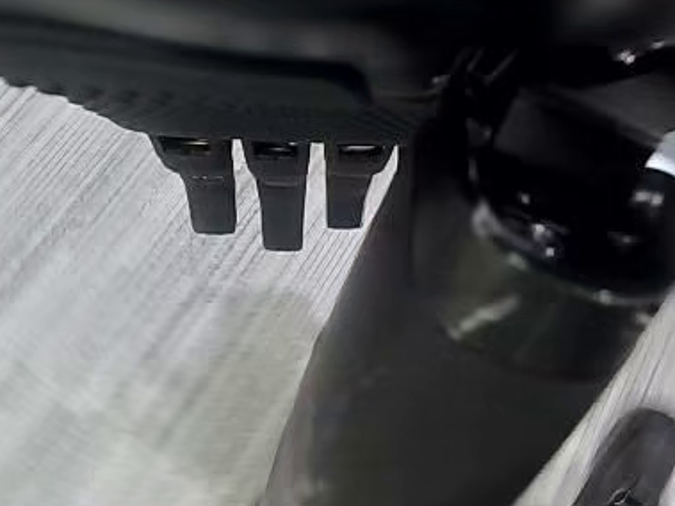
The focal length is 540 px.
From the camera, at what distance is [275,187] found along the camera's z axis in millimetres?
157

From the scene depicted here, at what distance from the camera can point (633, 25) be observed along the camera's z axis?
5.9 cm

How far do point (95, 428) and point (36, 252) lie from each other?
0.637 ft

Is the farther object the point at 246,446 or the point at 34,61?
the point at 246,446

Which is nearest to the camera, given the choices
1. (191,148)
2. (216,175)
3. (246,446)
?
(191,148)

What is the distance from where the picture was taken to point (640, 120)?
6.3cm

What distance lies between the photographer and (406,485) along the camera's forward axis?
0.282 ft

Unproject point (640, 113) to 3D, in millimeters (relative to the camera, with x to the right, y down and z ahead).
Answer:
(36, -16, 63)

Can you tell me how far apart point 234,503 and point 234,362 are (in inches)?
5.30

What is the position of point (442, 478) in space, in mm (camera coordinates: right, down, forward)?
(16, 34, 82)

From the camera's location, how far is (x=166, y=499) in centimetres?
54.0

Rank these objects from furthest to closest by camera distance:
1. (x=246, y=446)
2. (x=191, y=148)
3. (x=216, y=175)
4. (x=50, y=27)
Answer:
(x=246, y=446) → (x=216, y=175) → (x=191, y=148) → (x=50, y=27)

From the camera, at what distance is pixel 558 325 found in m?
0.061

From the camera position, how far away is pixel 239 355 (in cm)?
57.0

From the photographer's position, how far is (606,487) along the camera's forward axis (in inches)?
21.62

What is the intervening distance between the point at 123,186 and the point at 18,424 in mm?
261

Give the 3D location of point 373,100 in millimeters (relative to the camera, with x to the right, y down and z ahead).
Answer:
(5, -20, 70)

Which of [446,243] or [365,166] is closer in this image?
[446,243]

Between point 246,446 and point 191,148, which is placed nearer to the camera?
point 191,148

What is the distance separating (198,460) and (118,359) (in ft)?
0.431

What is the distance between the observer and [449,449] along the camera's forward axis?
0.257ft

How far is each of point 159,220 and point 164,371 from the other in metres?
0.161
